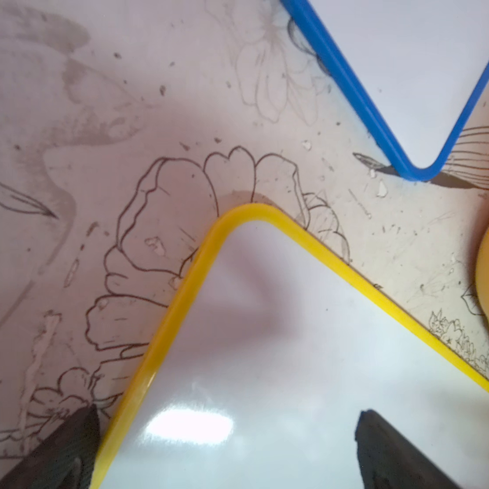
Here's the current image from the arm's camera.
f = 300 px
<question>how much left or right till im lined up with the blue-edged whiteboard located at (410, 56)
Reply in plain English.</question>
<answer>To be in line with the blue-edged whiteboard located at (410, 56), the fingertips should slide 3.1 inches right.</answer>
<question>How far must the end effector move forward until its tips are level with the blue-edged whiteboard located at (410, 56)? Reply in plain English.</question>
<answer>The forward offset of the blue-edged whiteboard located at (410, 56) from the gripper's fingertips along the tool axis is 3.5 inches.</answer>
